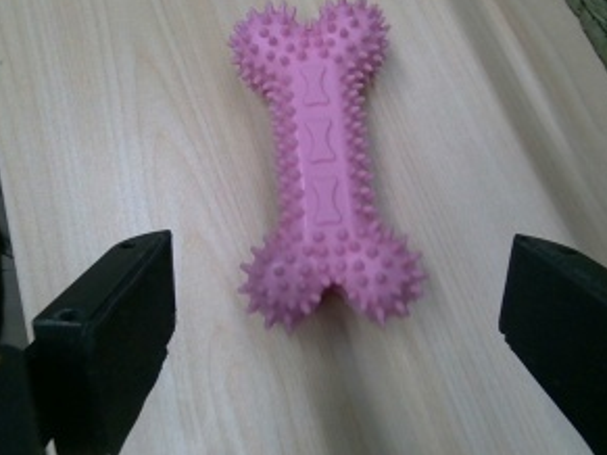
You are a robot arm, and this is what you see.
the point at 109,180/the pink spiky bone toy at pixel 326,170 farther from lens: point at 109,180
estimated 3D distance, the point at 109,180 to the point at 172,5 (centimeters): 8
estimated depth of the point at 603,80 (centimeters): 18
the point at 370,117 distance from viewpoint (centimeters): 18
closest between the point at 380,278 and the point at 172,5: point at 380,278
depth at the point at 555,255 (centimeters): 8
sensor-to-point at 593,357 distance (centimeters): 7
